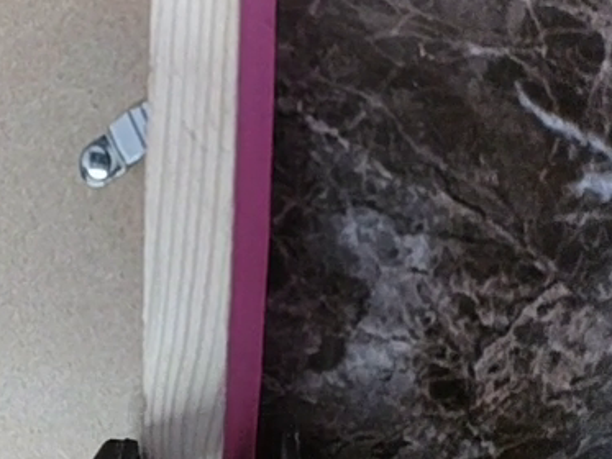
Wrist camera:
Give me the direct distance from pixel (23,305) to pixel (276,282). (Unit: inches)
2.1
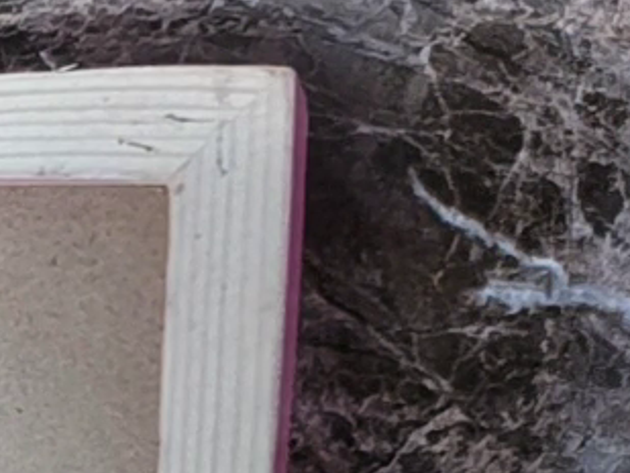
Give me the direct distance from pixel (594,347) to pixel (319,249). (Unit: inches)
1.7
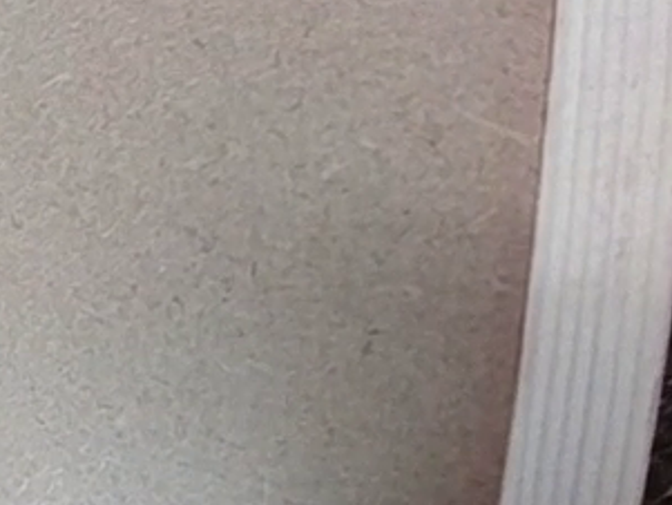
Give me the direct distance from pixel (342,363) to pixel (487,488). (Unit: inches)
1.0
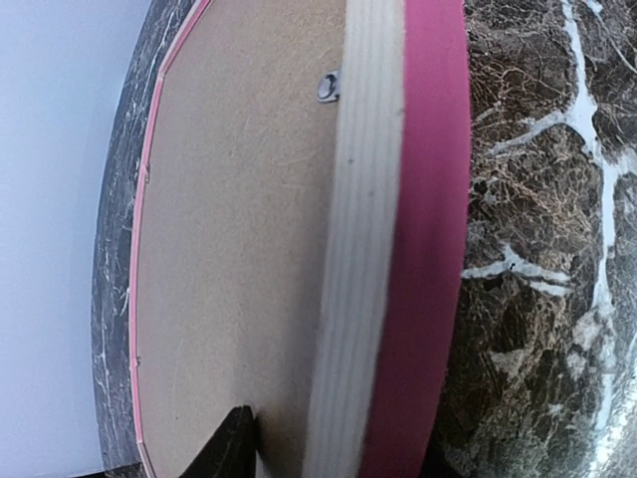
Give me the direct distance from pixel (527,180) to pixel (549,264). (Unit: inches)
1.3
